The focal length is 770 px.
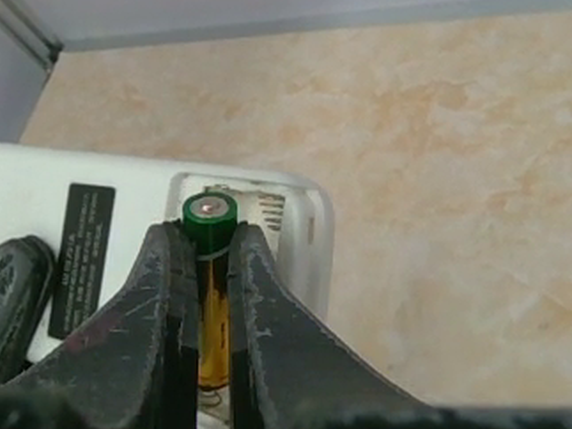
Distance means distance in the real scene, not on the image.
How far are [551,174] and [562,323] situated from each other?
10.9 cm

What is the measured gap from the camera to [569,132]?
0.559m

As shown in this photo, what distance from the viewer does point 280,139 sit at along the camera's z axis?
2.174ft

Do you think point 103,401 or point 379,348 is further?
point 379,348

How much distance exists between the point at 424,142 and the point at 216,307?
489 mm

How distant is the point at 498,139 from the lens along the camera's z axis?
1.900ft

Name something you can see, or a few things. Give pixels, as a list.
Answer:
- gold battery [209,307]

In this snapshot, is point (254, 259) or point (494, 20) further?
point (494, 20)

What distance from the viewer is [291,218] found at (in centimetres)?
14.8

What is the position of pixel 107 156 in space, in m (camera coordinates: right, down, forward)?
(-0.042, -0.014, 0.178)

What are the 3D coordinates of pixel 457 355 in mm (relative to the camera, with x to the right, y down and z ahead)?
(110, 89, 514)

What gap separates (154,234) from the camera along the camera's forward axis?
0.445 feet

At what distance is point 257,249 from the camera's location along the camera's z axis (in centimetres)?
12.7

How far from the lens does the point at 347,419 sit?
0.113 ft

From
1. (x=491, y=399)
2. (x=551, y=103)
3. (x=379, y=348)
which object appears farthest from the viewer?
(x=551, y=103)

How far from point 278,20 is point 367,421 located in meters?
0.733

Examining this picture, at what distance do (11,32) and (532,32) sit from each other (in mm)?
575

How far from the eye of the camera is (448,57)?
634 millimetres
